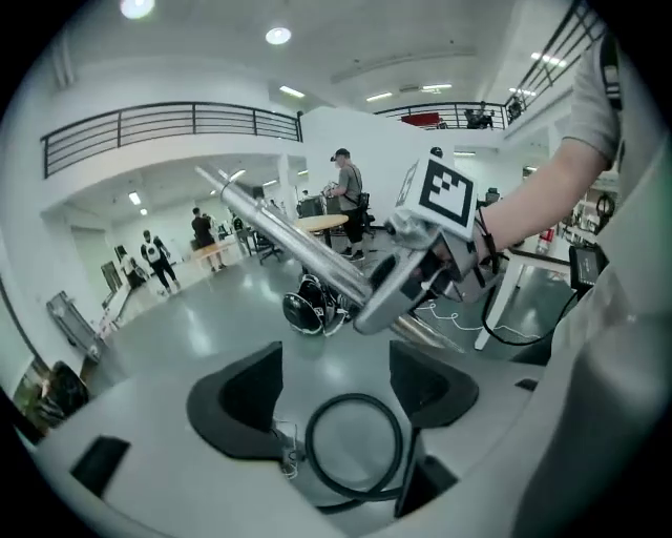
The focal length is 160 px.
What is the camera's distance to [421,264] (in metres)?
0.14

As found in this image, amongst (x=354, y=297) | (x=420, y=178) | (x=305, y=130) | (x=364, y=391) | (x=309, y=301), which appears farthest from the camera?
(x=305, y=130)

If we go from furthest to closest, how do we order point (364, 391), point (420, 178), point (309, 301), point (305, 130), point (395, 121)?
1. point (305, 130)
2. point (395, 121)
3. point (309, 301)
4. point (364, 391)
5. point (420, 178)

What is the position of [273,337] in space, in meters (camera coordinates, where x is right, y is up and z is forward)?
(-0.562, -0.658, 1.302)

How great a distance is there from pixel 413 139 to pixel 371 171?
1264 millimetres

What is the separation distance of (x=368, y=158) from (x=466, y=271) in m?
4.33

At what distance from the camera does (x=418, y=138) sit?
2767 millimetres

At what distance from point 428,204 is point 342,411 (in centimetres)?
107.3

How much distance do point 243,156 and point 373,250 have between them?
375.2 centimetres

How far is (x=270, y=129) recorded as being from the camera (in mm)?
3295

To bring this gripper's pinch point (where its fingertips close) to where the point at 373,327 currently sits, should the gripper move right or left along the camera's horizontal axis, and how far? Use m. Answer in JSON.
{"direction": "right", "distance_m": 0.030}

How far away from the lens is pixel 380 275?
0.21 metres

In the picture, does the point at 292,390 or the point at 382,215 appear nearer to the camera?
the point at 292,390

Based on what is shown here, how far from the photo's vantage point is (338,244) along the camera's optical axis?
3489 millimetres

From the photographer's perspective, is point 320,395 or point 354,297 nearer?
point 354,297

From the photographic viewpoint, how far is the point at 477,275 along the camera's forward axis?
14.7 centimetres

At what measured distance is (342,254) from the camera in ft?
9.37

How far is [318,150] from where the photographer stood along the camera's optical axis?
4066 millimetres

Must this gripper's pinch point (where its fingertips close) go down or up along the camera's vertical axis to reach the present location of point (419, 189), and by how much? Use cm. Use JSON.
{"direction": "up", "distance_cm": 12.3}

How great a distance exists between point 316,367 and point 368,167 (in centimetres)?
419.1

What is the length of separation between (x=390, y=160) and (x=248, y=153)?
11.032 ft

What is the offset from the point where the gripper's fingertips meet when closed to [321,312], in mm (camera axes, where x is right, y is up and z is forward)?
(-126, -344, 1173)

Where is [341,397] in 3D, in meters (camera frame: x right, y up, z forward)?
(0.035, -0.803, 0.794)

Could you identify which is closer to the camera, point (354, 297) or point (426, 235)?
point (426, 235)

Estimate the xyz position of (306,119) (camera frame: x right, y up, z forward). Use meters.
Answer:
(-0.917, 4.465, 3.818)

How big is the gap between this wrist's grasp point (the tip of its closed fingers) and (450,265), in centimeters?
12.0

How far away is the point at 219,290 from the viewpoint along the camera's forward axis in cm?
224.7
